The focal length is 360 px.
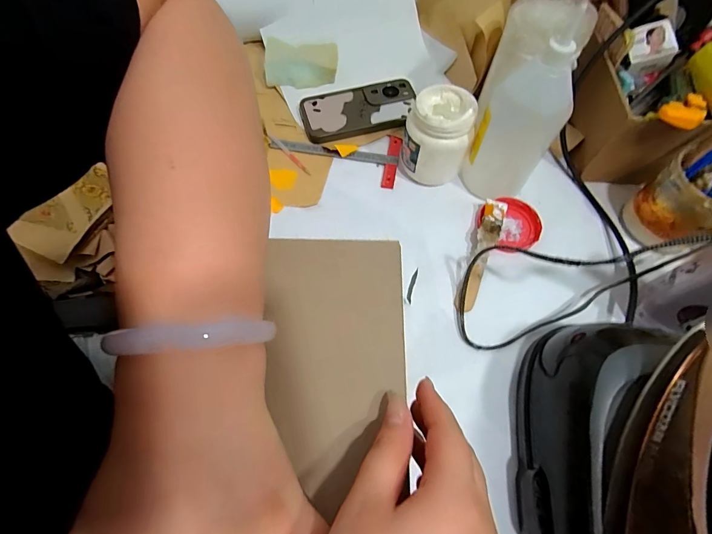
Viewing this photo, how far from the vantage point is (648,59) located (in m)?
0.42

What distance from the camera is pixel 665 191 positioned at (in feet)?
1.22

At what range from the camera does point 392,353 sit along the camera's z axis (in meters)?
0.24

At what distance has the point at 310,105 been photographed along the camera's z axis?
0.50 meters

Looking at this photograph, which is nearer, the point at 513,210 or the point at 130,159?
the point at 130,159

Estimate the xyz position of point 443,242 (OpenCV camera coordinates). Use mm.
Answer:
(101, -28, 412)

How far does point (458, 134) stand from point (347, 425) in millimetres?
309

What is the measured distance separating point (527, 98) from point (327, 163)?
238mm

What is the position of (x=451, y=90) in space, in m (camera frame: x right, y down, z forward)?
(0.106, -0.195, 0.395)

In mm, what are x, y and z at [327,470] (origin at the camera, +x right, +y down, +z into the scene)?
(-17, 119, 208)

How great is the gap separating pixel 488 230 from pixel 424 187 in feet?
0.32

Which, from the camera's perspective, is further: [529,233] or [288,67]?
[288,67]

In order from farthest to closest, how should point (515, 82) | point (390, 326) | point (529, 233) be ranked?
point (529, 233) → point (515, 82) → point (390, 326)

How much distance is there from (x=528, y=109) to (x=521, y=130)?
0.075 feet

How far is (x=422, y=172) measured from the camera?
434 millimetres

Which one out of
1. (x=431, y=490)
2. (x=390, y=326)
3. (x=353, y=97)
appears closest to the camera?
(x=431, y=490)

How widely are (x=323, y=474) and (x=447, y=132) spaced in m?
0.33

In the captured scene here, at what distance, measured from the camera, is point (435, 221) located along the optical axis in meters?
0.42

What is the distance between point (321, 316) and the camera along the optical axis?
0.25m

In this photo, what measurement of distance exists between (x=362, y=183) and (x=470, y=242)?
15.2 centimetres

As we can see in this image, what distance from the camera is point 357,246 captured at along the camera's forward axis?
0.907 feet

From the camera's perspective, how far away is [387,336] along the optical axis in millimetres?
248

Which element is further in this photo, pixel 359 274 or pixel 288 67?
pixel 288 67
